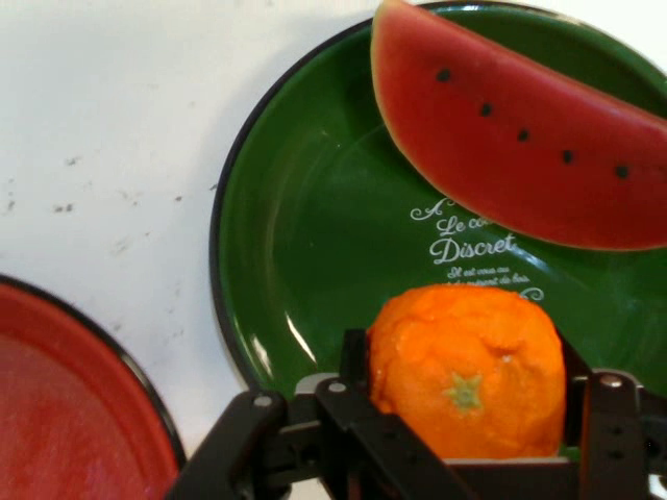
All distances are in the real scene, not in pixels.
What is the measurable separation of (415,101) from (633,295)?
0.13 metres

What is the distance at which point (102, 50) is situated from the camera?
0.33 metres

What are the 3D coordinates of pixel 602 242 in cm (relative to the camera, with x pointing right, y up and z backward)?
(11.2, 0.3, -26.6)

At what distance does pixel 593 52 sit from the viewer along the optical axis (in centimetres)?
29.1

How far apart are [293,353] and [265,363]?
0.057ft

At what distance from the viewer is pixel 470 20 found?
0.30m

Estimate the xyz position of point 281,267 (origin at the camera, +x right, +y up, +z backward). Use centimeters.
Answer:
(-2.4, -0.8, -29.2)

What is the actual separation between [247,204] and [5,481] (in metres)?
0.15

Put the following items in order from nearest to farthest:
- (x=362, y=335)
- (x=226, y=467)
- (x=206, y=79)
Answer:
(x=226, y=467) → (x=362, y=335) → (x=206, y=79)

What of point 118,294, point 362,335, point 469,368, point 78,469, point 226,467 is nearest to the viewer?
point 226,467

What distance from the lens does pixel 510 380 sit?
0.15m

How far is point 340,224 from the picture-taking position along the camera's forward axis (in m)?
0.30

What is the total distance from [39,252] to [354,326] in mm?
155

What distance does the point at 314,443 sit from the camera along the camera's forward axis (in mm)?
132

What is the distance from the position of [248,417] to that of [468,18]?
23.7 centimetres

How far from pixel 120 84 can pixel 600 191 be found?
9.27 inches

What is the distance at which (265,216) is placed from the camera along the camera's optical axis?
0.963 ft

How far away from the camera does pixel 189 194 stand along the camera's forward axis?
309mm

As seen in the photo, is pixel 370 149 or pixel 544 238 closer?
pixel 544 238

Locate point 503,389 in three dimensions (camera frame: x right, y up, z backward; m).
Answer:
(0.039, -0.032, -0.145)

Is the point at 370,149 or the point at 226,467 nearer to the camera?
the point at 226,467

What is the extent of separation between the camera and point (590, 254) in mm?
291

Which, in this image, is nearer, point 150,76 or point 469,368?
point 469,368
